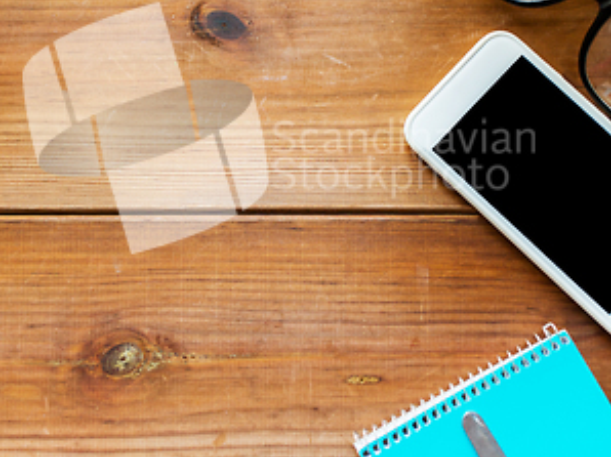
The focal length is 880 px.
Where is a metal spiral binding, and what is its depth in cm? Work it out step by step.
Position in the image: (458, 394)
Endpoints: (357, 451), (566, 333)
Size in pixels = √((566 − 357)² + (451 − 333)²) = 240 px
Real size ≈ 10.8 cm
Distance = focal length × real size ÷ size in pixels = 880 × 10.8 ÷ 240 = 39.6 cm
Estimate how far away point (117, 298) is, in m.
0.406
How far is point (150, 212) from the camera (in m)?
0.407
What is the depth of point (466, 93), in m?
0.399
